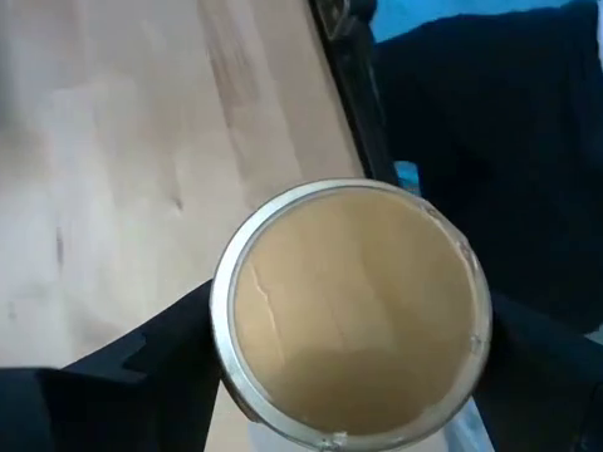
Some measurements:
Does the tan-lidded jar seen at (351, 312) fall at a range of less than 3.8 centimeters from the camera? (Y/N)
N
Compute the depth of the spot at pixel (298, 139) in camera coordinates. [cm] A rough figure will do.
approx. 33 centimeters
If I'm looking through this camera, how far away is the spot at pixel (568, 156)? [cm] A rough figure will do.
approx. 50 centimeters
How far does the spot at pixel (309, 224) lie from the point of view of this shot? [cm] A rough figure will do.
approx. 9 centimeters
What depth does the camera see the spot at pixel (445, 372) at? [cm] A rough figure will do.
approx. 8 centimeters
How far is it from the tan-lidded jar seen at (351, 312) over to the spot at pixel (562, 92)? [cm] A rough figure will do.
approx. 56 centimeters
